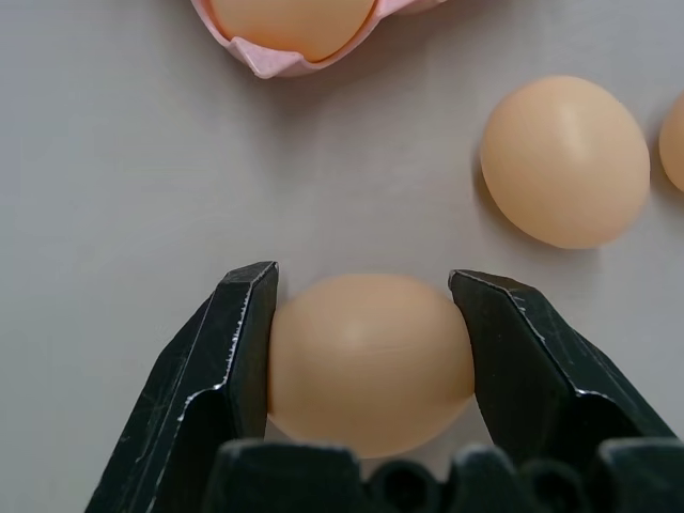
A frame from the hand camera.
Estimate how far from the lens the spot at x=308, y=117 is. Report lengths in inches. 5 in
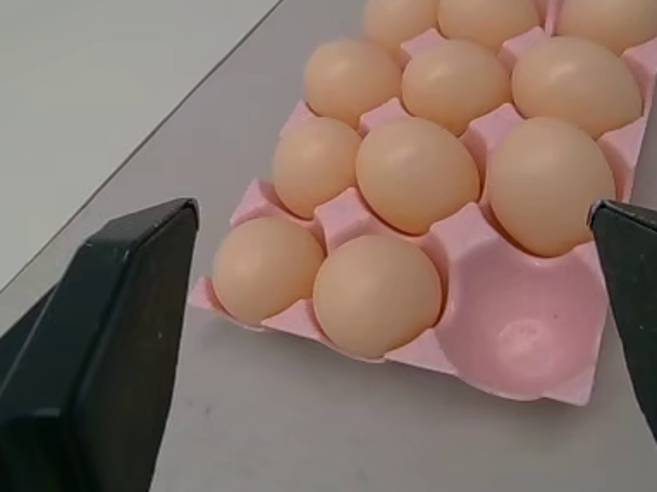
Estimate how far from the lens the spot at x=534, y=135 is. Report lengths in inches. 8 in
